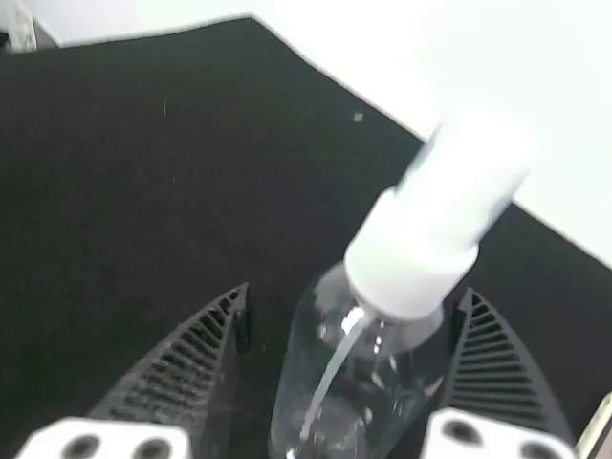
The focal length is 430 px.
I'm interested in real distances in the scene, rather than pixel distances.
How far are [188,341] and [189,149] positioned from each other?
0.180 meters

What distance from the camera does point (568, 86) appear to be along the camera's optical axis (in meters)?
0.281

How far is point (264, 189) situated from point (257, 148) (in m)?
0.038

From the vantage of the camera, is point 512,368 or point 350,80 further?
point 350,80

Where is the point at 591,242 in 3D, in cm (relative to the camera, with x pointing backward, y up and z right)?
(-30.2, -1.2, 20.1)

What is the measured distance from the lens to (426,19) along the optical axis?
32.5cm

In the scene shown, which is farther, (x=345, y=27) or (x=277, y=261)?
(x=345, y=27)

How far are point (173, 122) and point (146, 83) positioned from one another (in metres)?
0.047

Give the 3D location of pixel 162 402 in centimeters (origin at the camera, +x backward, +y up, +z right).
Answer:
(-8.8, -3.6, -2.8)

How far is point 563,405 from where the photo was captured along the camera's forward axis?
0.651 ft

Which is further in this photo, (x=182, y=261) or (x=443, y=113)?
(x=443, y=113)

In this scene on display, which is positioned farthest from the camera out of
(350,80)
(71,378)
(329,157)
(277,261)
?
(350,80)

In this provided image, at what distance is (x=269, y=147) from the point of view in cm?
28.1

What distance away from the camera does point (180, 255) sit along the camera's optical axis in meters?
0.210

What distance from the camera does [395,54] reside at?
35.1 cm

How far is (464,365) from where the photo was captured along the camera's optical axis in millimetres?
97

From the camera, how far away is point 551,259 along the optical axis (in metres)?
0.268

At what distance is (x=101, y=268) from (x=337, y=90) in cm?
23.0

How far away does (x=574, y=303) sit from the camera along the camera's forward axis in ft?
0.807

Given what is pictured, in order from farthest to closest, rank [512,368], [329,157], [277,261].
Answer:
[329,157], [277,261], [512,368]

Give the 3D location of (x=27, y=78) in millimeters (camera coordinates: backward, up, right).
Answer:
(-281, 94, -177)

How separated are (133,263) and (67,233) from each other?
36 mm

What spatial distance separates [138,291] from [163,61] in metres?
0.202
